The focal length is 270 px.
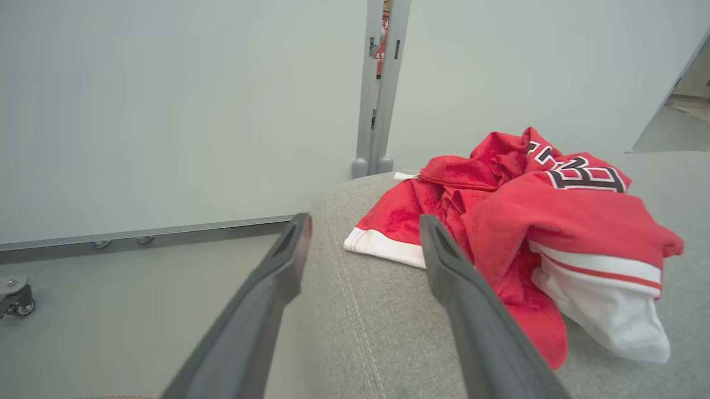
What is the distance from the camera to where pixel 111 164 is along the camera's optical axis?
0.538m

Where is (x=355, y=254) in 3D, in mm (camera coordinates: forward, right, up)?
(289, 1, -60)

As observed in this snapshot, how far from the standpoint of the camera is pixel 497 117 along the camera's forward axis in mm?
715

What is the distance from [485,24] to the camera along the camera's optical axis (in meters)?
0.568

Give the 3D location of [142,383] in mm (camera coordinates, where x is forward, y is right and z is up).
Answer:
(453, -369, -322)

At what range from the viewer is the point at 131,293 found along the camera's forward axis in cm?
59.0

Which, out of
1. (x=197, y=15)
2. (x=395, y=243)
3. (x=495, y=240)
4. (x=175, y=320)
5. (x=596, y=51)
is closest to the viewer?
(x=495, y=240)

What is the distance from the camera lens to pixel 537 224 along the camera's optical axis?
154 mm

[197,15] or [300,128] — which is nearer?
[197,15]

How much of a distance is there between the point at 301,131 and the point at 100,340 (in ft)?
1.888

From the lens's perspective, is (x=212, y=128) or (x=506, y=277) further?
(x=212, y=128)

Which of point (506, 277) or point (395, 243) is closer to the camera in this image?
point (506, 277)

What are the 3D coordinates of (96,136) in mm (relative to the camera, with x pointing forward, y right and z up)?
(500, -492, 119)

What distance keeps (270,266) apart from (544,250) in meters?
0.167

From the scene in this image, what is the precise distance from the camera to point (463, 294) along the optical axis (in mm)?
73

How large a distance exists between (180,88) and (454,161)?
0.505 meters

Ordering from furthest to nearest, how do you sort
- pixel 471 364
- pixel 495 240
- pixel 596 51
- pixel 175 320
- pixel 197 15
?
1. pixel 596 51
2. pixel 175 320
3. pixel 197 15
4. pixel 495 240
5. pixel 471 364

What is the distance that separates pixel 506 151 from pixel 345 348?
9.50 inches

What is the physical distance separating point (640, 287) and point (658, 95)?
112.4 centimetres

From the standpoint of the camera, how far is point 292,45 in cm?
50.5

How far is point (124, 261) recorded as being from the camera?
2.162ft

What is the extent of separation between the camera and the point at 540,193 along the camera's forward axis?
0.566 ft

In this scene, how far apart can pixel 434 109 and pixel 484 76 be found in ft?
0.453
